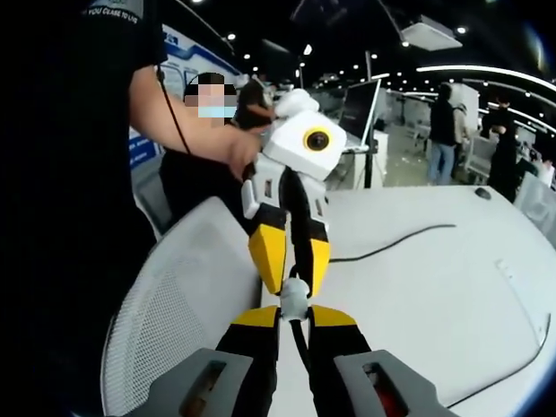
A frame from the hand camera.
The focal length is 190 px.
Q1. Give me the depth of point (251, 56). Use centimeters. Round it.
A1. approx. 328 centimeters

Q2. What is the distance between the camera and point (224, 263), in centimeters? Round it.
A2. approx. 32 centimeters

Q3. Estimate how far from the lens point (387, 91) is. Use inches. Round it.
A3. approx. 141 inches

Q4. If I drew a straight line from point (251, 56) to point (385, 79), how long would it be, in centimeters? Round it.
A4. approx. 333 centimeters

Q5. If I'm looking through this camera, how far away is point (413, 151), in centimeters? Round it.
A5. approx. 345 centimeters

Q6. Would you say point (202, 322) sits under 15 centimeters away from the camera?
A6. nope

